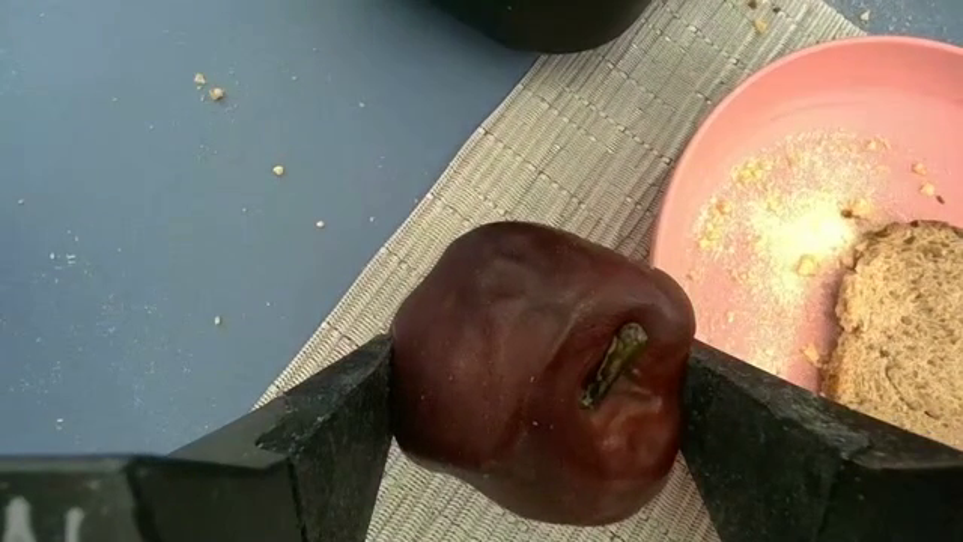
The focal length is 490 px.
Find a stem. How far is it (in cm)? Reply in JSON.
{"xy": [613, 365], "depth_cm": 8.2}
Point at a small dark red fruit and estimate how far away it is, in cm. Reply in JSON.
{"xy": [542, 369], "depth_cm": 7.9}
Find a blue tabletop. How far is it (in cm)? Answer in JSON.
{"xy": [179, 228], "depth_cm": 14.4}
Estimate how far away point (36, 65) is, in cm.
14.9
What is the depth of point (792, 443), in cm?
6.4
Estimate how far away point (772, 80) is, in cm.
16.4
